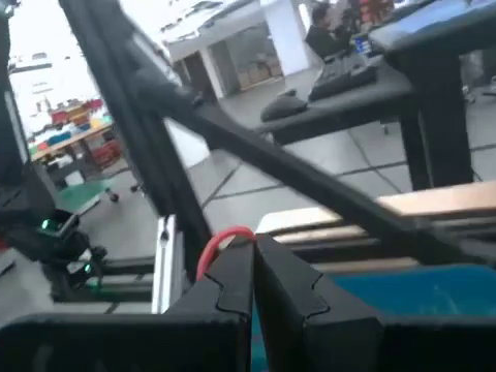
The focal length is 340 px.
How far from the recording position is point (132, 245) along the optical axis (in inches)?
103.02

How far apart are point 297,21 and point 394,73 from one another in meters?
4.033

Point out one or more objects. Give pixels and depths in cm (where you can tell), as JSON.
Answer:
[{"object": "red rubber band", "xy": [222, 246]}, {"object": "bin", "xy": [426, 287], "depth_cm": 20.3}]

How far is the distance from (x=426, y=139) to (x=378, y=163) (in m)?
1.893

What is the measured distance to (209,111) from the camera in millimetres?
262

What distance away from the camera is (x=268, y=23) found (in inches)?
172.76

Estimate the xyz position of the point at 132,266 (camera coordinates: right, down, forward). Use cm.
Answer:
(-16.0, 11.1, 44.6)

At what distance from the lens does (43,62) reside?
374.1cm

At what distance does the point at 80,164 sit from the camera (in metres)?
3.886

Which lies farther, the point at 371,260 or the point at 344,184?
the point at 371,260

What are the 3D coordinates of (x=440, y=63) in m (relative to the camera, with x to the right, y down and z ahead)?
(0.341, -0.218, 0.623)

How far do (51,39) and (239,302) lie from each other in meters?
4.712

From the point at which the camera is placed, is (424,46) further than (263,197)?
No

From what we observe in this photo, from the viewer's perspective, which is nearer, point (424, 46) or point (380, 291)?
point (380, 291)

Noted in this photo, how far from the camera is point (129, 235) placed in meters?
2.813

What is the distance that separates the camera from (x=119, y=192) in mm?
4092

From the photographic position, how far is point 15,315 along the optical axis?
220.4 cm

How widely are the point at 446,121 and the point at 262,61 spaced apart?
421.0 cm
